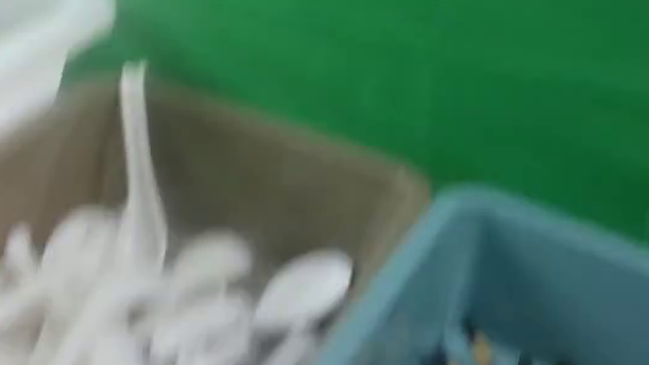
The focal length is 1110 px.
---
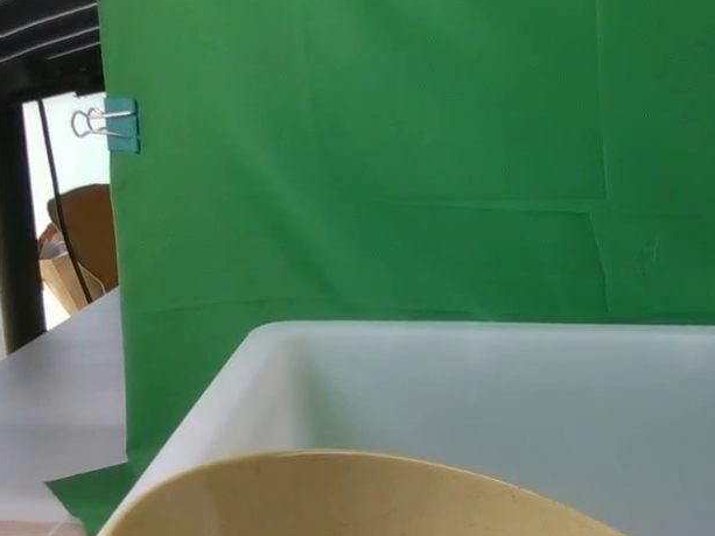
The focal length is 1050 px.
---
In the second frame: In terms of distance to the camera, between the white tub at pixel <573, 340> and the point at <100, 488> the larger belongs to the point at <100, 488>.
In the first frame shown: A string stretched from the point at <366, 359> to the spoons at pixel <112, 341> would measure 13 centimetres.
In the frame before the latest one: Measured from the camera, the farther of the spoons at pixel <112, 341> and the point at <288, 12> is the point at <288, 12>.
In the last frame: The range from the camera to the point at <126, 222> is 71 centimetres.
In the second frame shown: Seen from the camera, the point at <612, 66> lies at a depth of 62 centimetres.
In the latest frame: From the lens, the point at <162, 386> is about 73 centimetres away.
